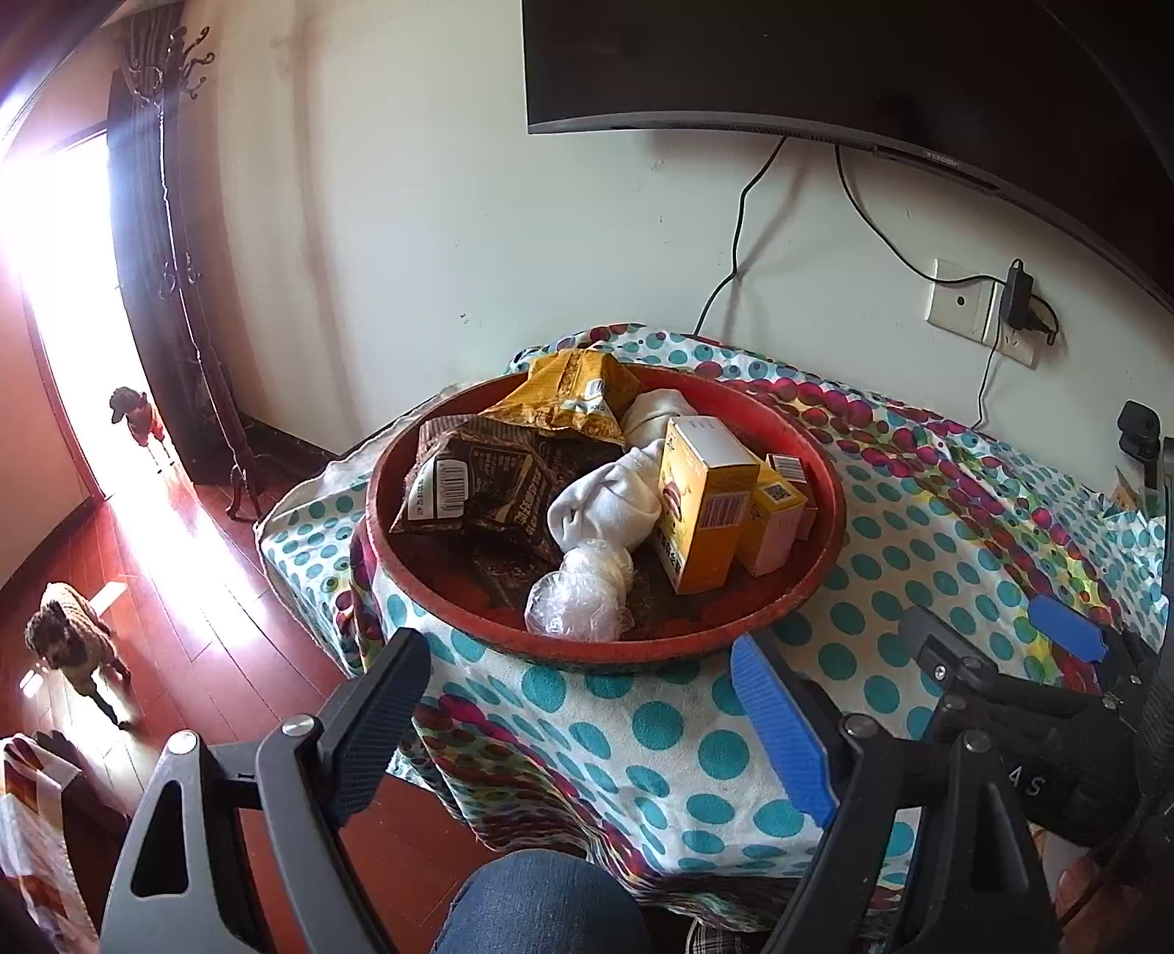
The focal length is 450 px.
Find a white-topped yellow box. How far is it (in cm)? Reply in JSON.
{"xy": [705, 507], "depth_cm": 20.9}
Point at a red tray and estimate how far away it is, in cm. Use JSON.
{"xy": [792, 591], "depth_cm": 20.1}
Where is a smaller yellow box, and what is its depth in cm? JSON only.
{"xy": [771, 514], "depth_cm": 23.0}
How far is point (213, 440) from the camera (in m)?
1.526
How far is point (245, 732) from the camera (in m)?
0.689
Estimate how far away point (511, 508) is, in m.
0.261
